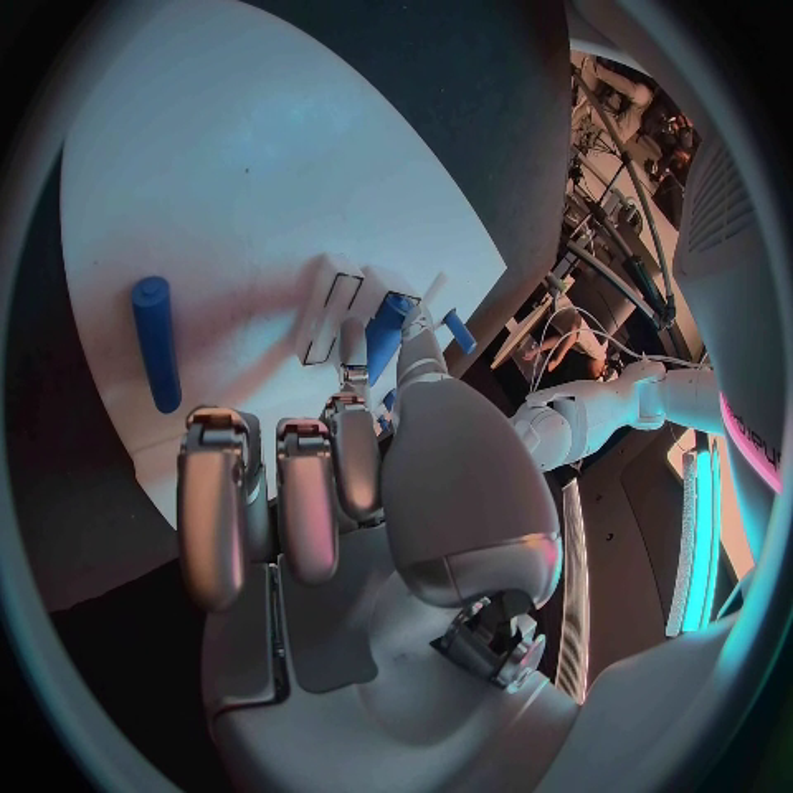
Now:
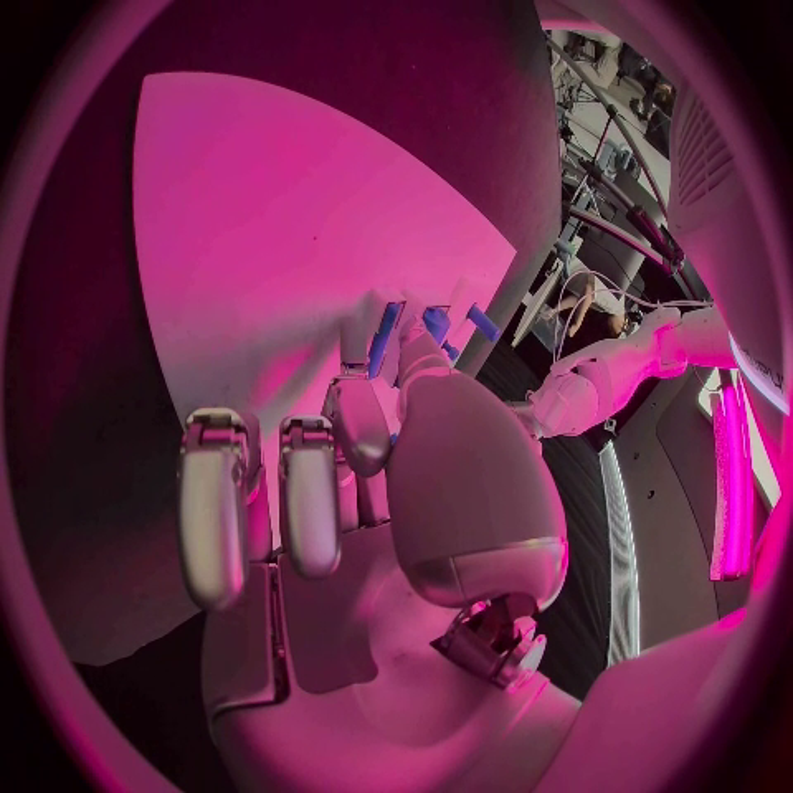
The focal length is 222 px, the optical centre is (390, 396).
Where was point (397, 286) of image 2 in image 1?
[357, 259]
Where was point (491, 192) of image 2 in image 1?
[486, 187]
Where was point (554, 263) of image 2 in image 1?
[543, 297]
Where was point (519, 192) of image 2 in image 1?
[518, 201]
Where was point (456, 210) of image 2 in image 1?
[442, 191]
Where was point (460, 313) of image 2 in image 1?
[435, 314]
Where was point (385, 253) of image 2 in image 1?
[344, 214]
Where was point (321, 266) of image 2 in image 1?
[256, 209]
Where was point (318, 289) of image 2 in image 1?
[250, 238]
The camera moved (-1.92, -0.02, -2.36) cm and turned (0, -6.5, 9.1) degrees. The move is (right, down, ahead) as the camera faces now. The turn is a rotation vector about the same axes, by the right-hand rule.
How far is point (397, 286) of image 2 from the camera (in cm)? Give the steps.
Match in image 1: (357, 259)
Lens distortion: too large to triangulate
Depth ≈ 14.0 cm
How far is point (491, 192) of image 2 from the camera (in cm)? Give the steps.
Match in image 1: (486, 187)
Lens distortion: too large to triangulate
Depth ≈ 14.9 cm
